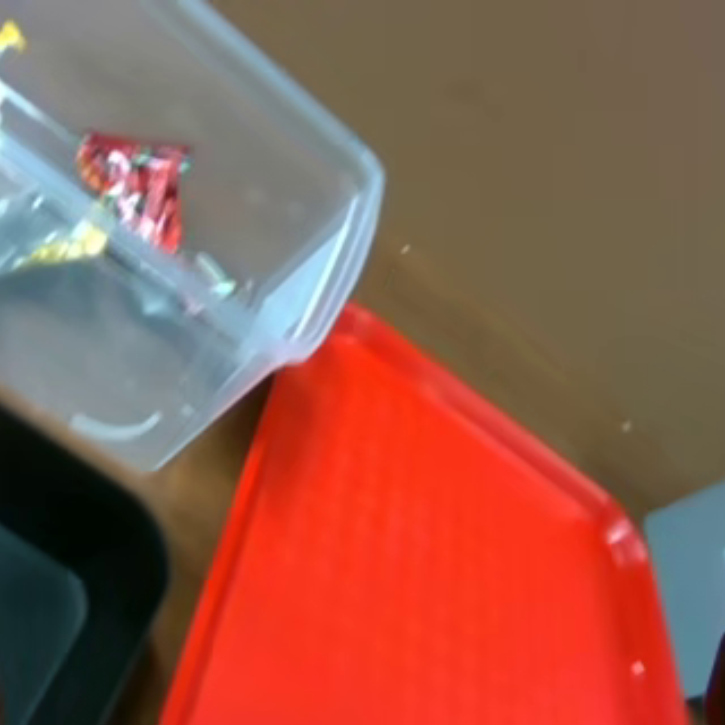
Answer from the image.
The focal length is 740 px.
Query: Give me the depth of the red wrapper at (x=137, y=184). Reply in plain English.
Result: The red wrapper at (x=137, y=184) lies at roughly 364 mm from the camera.
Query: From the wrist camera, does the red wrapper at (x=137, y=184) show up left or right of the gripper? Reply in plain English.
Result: Relative to my fingers, the red wrapper at (x=137, y=184) is on my left.
